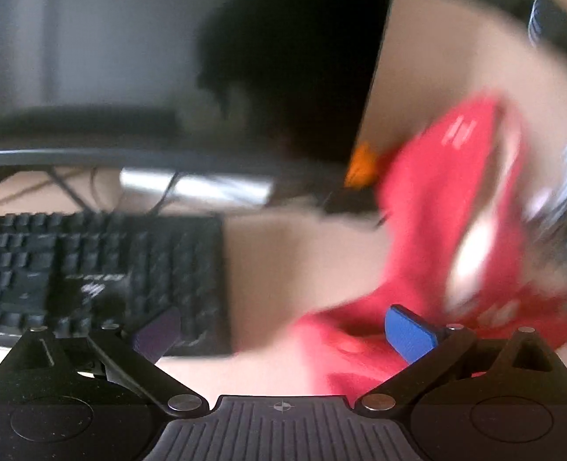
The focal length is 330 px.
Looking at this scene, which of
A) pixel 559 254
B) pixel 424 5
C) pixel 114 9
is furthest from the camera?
pixel 559 254

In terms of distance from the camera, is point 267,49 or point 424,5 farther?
point 424,5

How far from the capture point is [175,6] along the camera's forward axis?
0.186 metres

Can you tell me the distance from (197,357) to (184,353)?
0.015m

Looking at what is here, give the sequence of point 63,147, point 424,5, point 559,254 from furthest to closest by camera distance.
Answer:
point 559,254 > point 424,5 > point 63,147

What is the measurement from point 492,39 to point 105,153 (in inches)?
18.28

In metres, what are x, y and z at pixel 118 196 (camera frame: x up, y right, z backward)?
(0.039, -0.187, -0.347)

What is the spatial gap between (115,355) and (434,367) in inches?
3.36

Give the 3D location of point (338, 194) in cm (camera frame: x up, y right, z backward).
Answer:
(4.3, 6.5, -39.4)

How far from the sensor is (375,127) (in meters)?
0.398

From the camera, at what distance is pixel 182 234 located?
0.278m

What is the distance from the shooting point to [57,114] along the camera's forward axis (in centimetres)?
21.6

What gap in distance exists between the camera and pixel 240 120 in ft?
0.822

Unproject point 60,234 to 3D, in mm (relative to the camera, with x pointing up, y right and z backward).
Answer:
(-3, -192, -242)

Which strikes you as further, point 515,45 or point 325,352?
point 515,45

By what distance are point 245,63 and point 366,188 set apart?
23.8 centimetres

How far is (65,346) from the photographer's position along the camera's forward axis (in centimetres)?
8.2

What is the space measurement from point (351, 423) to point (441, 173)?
29.9 cm

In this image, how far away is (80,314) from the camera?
0.213m

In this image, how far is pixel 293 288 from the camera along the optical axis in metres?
0.309

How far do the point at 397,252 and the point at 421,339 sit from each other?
206mm

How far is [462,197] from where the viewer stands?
0.959 feet
